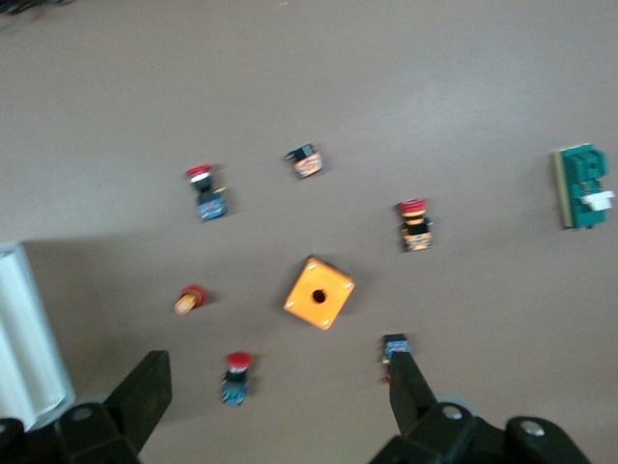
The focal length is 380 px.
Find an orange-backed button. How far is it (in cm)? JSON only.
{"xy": [323, 289], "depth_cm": 53.9}
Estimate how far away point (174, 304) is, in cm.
60.7
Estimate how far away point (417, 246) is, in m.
0.566
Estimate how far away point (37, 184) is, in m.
0.579
